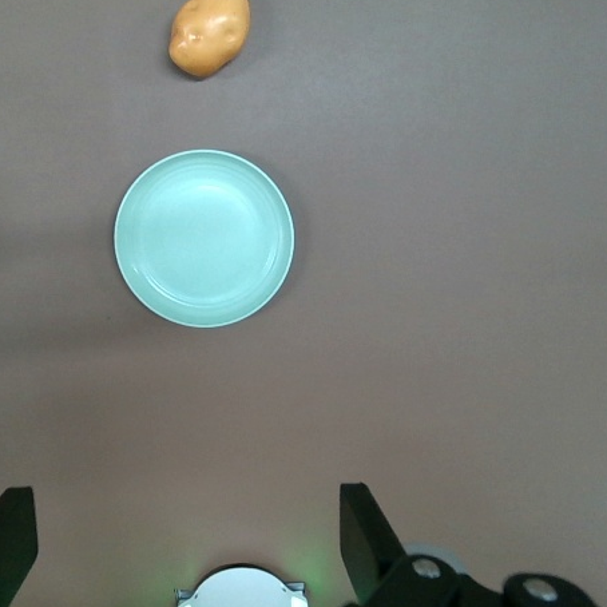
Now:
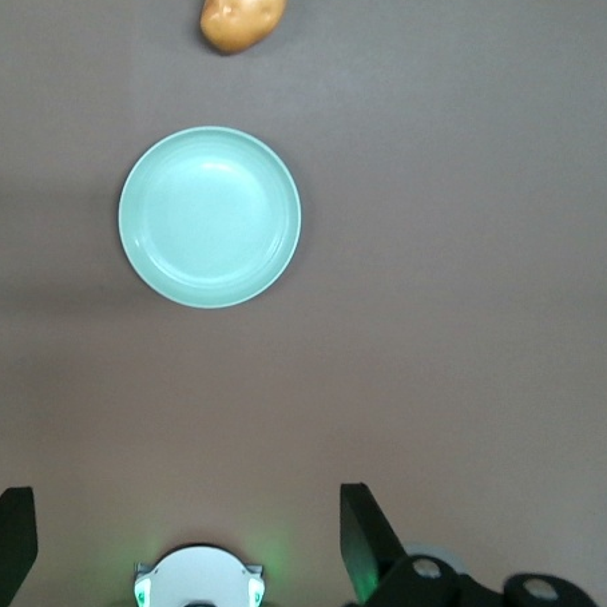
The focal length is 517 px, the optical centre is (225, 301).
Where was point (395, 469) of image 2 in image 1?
[427, 471]
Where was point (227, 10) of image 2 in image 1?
[193, 37]
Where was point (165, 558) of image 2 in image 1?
[203, 582]
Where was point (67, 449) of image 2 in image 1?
[94, 481]
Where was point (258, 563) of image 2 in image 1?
[299, 580]
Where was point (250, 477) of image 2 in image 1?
[279, 493]
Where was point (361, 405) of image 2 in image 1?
[382, 409]
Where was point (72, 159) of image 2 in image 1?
[66, 198]
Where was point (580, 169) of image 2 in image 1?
[576, 142]
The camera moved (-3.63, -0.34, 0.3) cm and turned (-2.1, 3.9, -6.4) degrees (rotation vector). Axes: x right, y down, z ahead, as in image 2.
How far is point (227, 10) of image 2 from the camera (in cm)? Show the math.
Same point in image 1: (193, 37)
Lens distortion: small
With the camera's turn undone = (193, 37) rotated by (2.1, -3.9, 6.4) degrees = (188, 7)
Shift in x = 188 − 227 = -39 px
Pixels from centre = 188 − 225 = -37 px
Depth = (focal length × move right − pixels from centre × move ahead) ÷ shift = (517 × (-3.63) − (-37) × 0.3) ÷ (-39) = (-1876.71 − (-11.1)) ÷ (-39) = -1865.61 ÷ (-39) = 47.8 cm
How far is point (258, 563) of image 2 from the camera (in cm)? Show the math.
Same point in image 1: (299, 580)
Lens distortion: small
With the camera's turn undone = (299, 580) rotated by (2.1, -3.9, 6.4) degrees = (233, 559)
Shift in x = 233 − 258 = -25 px
Pixels from centre = 233 − 225 = 8 px
Depth = (focal length × move right − pixels from centre × move ahead) ÷ shift = (517 × (-3.63) − 8 × 0.3) ÷ (-25) = (-1876.71 − 2.4) ÷ (-25) = -1879.11 ÷ (-25) = 75.2 cm
